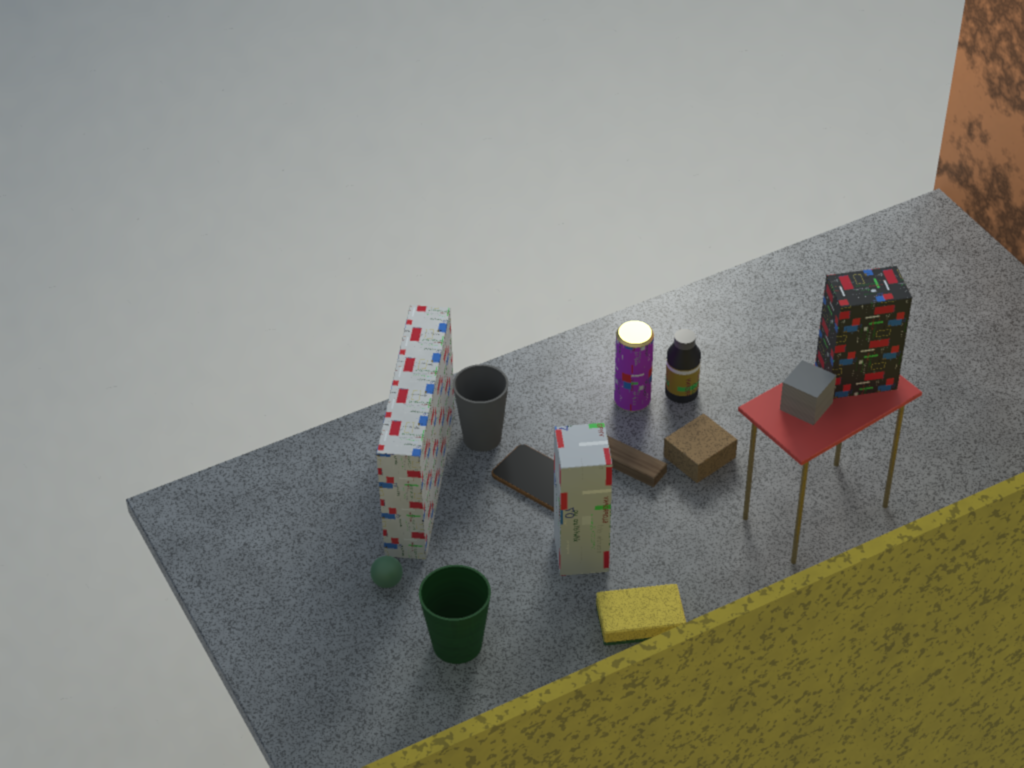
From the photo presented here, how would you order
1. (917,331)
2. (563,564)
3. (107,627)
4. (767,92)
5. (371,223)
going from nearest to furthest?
(563,564) < (917,331) < (107,627) < (371,223) < (767,92)

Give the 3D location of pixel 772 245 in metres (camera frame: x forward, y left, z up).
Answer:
(4.577, -0.575, 0.306)

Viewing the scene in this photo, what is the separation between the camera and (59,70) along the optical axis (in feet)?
16.665

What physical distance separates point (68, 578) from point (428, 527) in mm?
1364

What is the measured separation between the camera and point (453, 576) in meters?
2.639

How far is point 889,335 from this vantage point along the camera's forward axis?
2.613 metres

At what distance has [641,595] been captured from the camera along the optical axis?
269.0cm

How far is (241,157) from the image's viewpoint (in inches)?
189.96

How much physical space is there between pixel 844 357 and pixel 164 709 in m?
1.613

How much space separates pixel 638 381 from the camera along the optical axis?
9.593ft

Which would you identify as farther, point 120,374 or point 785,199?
point 785,199

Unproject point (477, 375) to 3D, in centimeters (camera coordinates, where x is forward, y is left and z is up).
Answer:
(289.6, 4.8, 1.2)

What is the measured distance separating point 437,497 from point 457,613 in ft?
0.731

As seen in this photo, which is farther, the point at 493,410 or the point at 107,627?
the point at 107,627

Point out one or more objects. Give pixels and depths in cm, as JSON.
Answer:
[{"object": "box", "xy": [416, 432], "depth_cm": 266.5}, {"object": "cup", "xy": [455, 611], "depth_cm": 267.5}]

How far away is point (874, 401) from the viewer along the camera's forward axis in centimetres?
267.2

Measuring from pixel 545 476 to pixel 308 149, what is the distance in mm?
2150

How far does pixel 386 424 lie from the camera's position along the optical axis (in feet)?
8.778
